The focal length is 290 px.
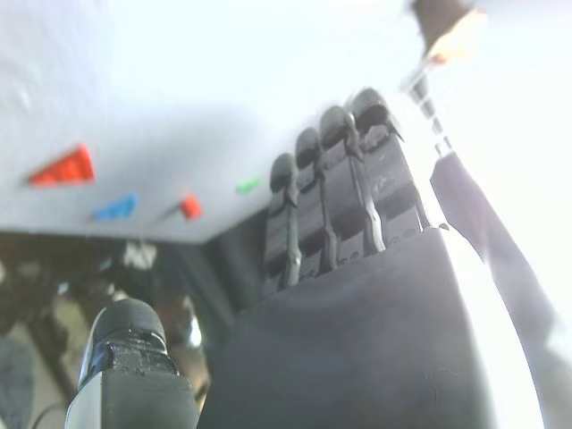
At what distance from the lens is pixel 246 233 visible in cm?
101.4

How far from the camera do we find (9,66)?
150mm

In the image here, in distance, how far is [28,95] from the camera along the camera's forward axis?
17.1 cm

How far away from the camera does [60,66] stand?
0.17 meters

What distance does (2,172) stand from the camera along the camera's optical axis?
0.699 feet

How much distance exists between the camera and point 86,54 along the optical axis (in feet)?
0.56

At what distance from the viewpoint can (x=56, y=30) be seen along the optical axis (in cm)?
14.8

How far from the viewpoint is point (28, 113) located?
18.3 centimetres

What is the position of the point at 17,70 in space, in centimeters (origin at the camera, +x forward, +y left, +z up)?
(15.4, 15.7, 8.6)

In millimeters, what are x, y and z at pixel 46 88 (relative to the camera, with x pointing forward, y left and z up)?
(175, 158, 86)

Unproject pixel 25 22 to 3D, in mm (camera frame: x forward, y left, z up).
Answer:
(136, 136, 100)

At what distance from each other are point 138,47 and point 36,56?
5.6 centimetres

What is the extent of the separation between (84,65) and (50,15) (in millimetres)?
38

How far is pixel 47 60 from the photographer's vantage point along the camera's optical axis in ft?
0.52
